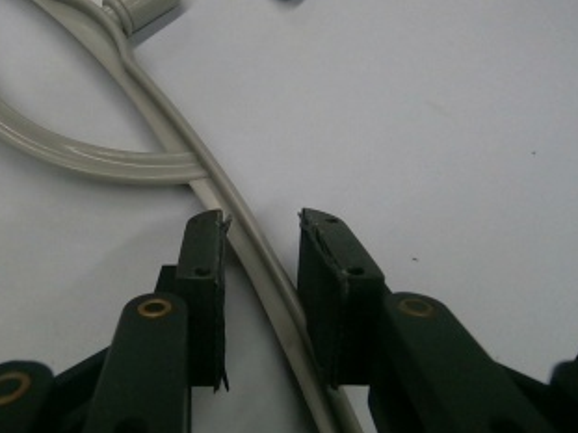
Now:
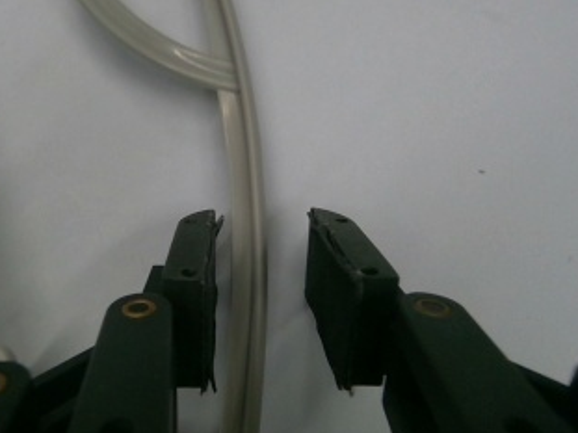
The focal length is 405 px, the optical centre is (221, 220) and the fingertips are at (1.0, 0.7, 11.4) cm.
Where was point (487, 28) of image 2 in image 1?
[432, 118]
